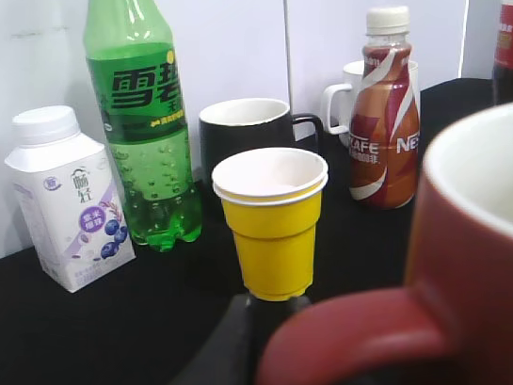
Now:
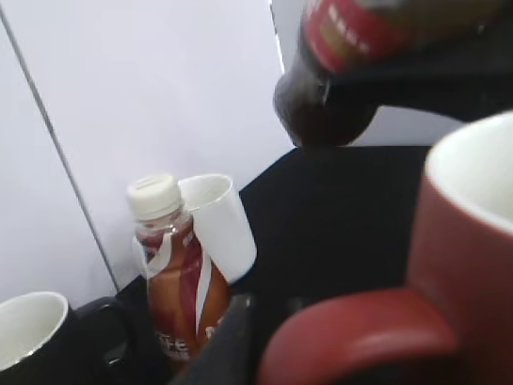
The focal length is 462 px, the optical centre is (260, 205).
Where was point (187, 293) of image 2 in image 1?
[392, 105]
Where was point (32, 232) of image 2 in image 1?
[252, 65]
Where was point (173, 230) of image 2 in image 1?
[399, 47]
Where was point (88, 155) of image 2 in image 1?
[303, 17]
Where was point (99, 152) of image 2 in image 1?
[310, 17]
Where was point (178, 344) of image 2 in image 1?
[371, 147]
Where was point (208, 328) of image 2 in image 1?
[399, 139]
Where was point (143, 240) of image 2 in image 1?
[369, 53]
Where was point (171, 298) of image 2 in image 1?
[378, 107]
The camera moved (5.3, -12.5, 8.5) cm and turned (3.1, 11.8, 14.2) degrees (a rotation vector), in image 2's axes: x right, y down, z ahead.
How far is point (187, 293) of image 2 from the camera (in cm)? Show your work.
Same point in image 1: (392, 105)
Lens distortion: small
Without the rotation = (392, 105) rotated by (-3.1, -11.8, -14.2) degrees = (270, 117)
Parallax in y = 117 - 293 = -176 px
Pixels from centre = 117 - 205 = -88 px
Depth = (focal length · move down - pixels from centre · move ahead) / parallax = (462 · (-12.5) - (-88) · 8.5) / (-176) = (-5775 - (-748)) / (-176) = -5027 / (-176) = 28.6 cm
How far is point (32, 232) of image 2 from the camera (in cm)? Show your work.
Same point in image 1: (252, 65)
Lens distortion: small
Without the rotation = (252, 65) rotated by (-3.1, -11.8, -14.2) degrees = (125, 106)
Parallax in y = 106 - 232 = -126 px
Pixels from centre = 106 - 205 = -99 px
Depth = (focal length · move down - pixels from centre · move ahead) / parallax = (462 · (-12.5) - (-99) · 8.5) / (-126) = (-5775 - (-841.5)) / (-126) = -4933.5 / (-126) = 39.2 cm
